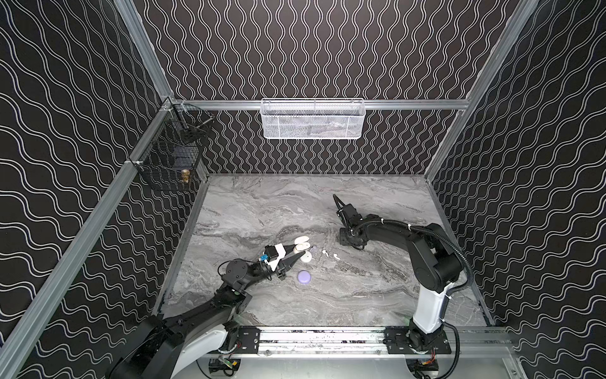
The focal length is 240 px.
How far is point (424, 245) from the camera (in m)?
0.52
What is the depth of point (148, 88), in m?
0.83
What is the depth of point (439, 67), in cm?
85.7
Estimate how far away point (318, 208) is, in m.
1.10
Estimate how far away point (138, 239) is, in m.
0.79
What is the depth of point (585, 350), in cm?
54.7
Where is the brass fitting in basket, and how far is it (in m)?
(185, 172), 0.833 m
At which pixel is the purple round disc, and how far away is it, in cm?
(304, 276), 88.6 cm
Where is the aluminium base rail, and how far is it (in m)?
(325, 339), 0.772 m
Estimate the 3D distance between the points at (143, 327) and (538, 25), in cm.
125.2
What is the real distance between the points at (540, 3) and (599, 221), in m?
0.64
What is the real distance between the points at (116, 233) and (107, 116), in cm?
33.0
